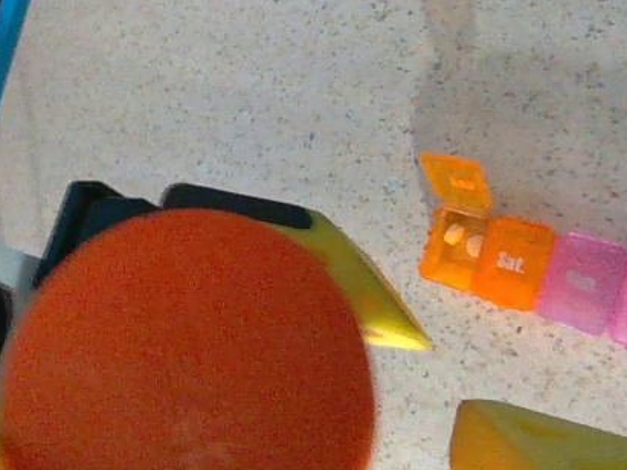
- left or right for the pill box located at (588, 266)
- right
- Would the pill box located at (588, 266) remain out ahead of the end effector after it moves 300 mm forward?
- no
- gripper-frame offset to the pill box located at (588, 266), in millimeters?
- right 145 mm, down 59 mm and forward 146 mm
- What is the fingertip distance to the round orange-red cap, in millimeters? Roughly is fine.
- 25 mm
